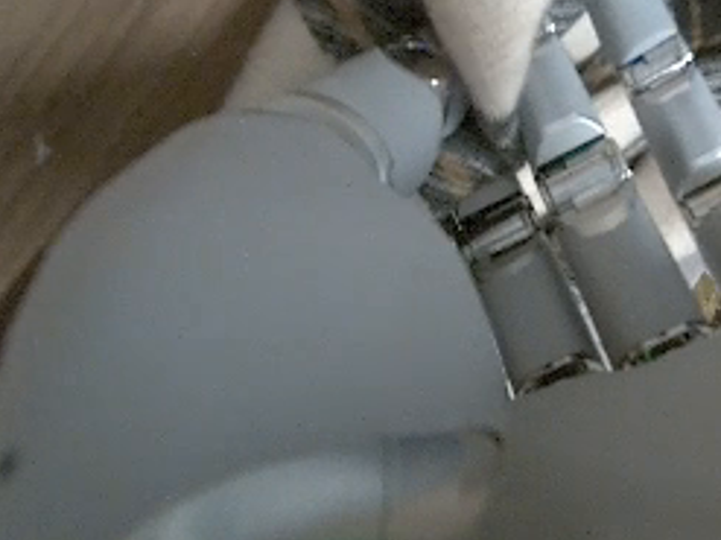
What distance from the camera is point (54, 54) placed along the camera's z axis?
12.2 cm

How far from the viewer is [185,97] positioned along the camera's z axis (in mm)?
145

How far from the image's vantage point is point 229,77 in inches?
5.74

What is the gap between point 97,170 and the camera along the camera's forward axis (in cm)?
14.1
